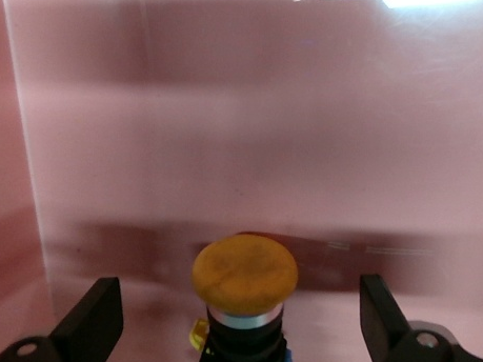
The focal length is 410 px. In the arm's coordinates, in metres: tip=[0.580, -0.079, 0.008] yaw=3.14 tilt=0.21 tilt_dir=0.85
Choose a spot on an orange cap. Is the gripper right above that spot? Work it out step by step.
Orange cap: pixel (243, 274)
Where the gripper would land: (242, 289)
Gap right in the image ≈ 0.004 m
Gap up in the image ≈ 0.015 m
Image right, in the arm's axes = (cos(yaw), sin(yaw)) = (cos(3.14), sin(3.14)) = (-1.000, 0.002)
Image up, in the arm's axes = (-sin(yaw), cos(yaw)) = (-0.002, -1.000)
Move = gap right * image right + gap up * image up = 0.004 * (-1.000, 0.002) + 0.015 * (-0.002, -1.000) = (-0.004, -0.015) m
New position = tip + move = (0.580, -0.079) + (-0.004, -0.015) = (0.576, -0.094) m
Distance to move = sqrt((-0.004)^2 + (-0.015)^2) = 0.016 m
Lined up (within 0.02 m)? 0.016 < 0.02, so yes
